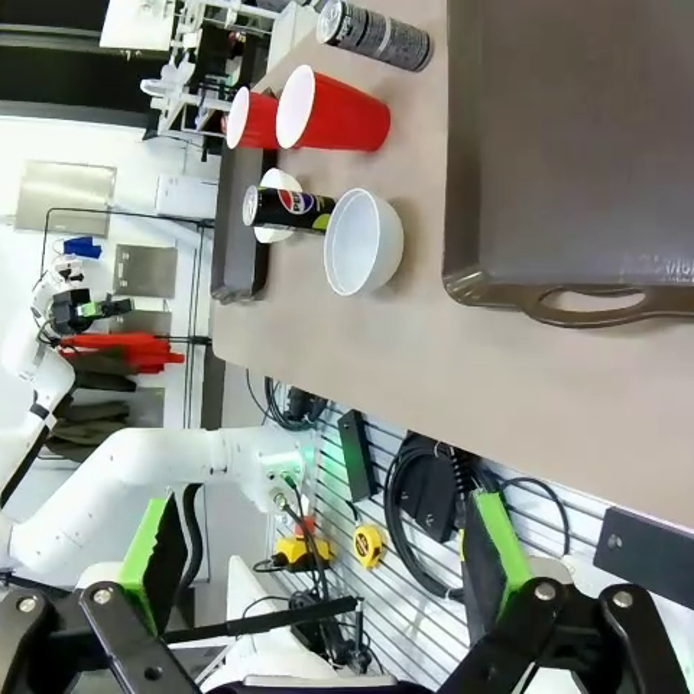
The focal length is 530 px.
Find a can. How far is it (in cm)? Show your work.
Position in the image: (272, 208)
Edges: (286, 227), (291, 191)
Size in pixels = sqrt((291 - 286)^2 + (227 - 191)^2) = 36 px
True size: about 4.5 cm
Distance from the camera = focal length * true size / size in pixels = 530 * 4.5 / 36 = 66.2 cm
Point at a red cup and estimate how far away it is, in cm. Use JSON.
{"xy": [327, 114], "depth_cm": 51.5}
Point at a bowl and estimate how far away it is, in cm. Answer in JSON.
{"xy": [356, 227], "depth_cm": 57.7}
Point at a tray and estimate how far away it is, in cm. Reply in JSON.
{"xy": [609, 155], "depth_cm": 30.0}
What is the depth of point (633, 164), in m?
0.284
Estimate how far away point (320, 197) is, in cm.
64.8
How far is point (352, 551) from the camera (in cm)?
87.8
